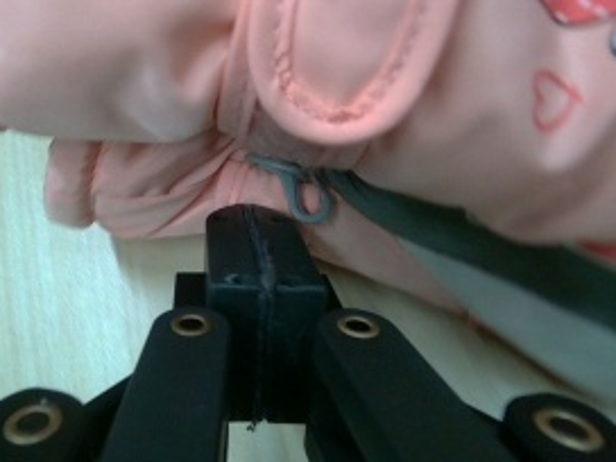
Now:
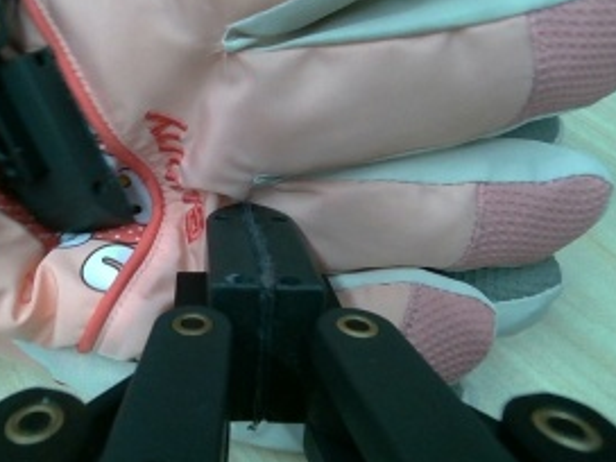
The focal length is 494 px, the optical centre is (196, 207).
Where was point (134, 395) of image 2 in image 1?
on the gripper
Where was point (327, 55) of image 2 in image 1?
out of view
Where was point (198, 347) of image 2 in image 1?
on the gripper
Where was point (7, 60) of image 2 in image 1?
moved
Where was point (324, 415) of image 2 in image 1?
on the gripper
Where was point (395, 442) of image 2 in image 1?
on the gripper
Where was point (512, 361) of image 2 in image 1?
out of view
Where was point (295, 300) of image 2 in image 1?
on the gripper
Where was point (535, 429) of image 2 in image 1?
on the gripper
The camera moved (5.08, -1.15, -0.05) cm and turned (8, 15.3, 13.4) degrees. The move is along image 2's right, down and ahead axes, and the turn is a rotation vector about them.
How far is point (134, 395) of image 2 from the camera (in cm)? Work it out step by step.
Same point in image 1: it moves with the camera, so can't triangulate
Estimated depth: about 5.4 cm
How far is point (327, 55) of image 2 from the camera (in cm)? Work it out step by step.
Same point in image 1: out of view, so can't triangulate
Estimated depth: about 7.2 cm
